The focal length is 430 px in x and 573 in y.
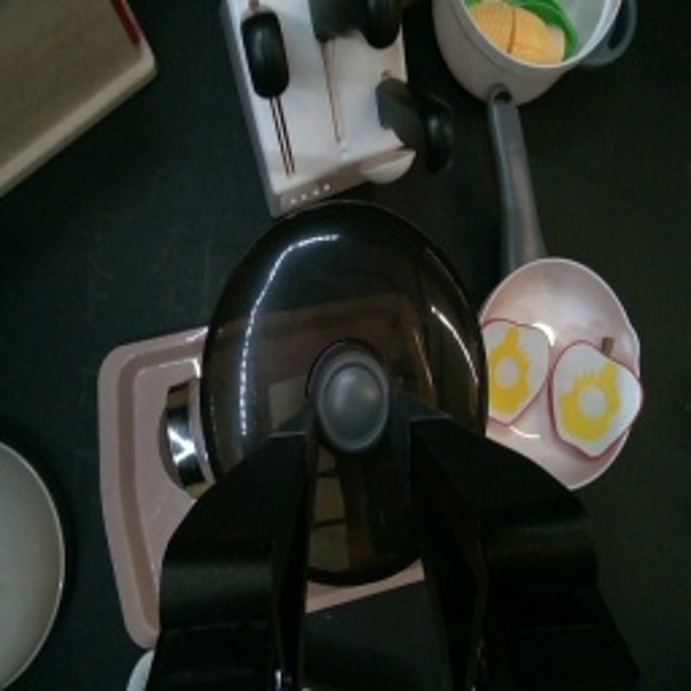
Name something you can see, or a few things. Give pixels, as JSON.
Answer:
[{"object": "pink tray", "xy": [141, 433]}]

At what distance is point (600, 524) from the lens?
334 mm

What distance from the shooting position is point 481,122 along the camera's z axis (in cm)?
33.8

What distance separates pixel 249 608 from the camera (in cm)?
7.0

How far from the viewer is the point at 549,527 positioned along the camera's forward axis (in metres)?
0.072

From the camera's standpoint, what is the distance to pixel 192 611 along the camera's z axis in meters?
0.069

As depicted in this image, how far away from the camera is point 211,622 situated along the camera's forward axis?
70 millimetres
